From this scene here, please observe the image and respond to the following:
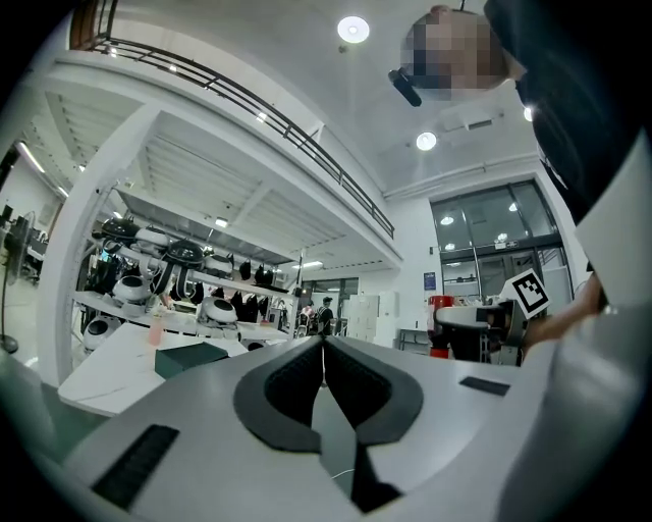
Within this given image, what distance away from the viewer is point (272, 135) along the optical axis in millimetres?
1341

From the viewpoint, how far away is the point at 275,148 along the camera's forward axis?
1.45 metres

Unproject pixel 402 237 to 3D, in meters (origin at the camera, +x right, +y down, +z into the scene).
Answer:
(2.327, -0.727, 4.204)

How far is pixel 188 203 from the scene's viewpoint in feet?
7.77

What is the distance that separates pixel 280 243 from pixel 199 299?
9.045 feet

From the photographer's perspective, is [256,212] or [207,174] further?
[256,212]

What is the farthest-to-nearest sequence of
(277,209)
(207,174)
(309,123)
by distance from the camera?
(309,123) → (277,209) → (207,174)

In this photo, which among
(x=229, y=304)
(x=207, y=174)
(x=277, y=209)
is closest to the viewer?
(x=229, y=304)

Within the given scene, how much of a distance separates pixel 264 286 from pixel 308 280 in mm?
4475

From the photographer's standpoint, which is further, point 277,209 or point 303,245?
point 303,245

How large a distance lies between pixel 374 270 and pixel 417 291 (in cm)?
136.6

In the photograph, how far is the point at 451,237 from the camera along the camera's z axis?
3488 mm

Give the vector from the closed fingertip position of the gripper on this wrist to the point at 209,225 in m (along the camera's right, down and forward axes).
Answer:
(-0.942, -0.348, 0.969)

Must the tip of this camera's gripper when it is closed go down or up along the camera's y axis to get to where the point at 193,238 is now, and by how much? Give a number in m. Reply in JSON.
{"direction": "up", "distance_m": 0.312}

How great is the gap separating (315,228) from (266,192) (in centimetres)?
135.7

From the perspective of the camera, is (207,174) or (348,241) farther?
(348,241)

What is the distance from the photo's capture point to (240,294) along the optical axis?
1739 millimetres

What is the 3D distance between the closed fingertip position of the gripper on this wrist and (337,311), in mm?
5194

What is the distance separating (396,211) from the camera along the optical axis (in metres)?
4.55

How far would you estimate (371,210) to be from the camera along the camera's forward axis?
346.8cm

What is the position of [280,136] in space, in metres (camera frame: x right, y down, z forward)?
(-0.481, -1.413, 1.417)

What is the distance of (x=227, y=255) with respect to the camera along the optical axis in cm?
168.6

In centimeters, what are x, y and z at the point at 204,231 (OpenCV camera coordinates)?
(-112.0, -28.1, 122.6)

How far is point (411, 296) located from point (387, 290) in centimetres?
65.9

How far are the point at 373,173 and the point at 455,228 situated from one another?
2802 mm

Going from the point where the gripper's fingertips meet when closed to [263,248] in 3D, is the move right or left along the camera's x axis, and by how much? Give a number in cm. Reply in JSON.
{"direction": "left", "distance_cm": 59.1}

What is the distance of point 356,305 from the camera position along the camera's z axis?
13.746 ft
